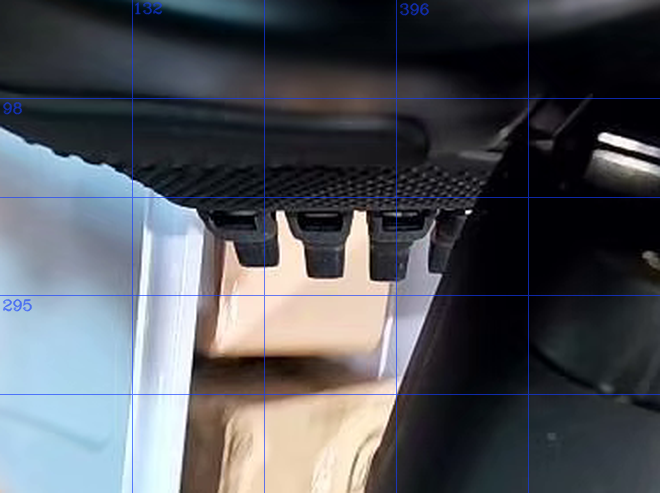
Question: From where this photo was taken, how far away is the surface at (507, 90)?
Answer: About 1.9 inches

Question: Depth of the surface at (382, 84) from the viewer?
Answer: About 1.9 inches

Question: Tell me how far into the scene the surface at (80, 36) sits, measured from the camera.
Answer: About 2.0 inches

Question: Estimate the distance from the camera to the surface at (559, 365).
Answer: About 1.9 inches

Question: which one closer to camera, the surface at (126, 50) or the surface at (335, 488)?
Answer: The surface at (126, 50)

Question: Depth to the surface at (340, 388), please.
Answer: About 19.0 inches

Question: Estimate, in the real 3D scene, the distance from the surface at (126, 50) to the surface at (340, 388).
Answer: About 17.9 inches

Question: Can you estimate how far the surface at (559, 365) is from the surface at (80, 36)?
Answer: About 2.1 inches

